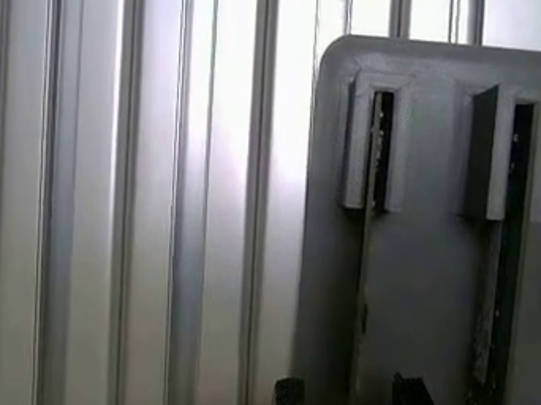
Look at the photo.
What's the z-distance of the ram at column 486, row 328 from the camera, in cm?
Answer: The depth is 16.8 cm.
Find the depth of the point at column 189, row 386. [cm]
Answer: Roughly 19.1 cm.
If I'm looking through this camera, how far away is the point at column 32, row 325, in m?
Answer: Estimated at 0.192 m.
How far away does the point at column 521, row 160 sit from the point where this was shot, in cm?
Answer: 15.7 cm, roughly.
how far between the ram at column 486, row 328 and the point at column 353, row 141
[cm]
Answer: Around 6.3 cm, point to point.
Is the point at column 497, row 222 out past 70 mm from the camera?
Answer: Yep
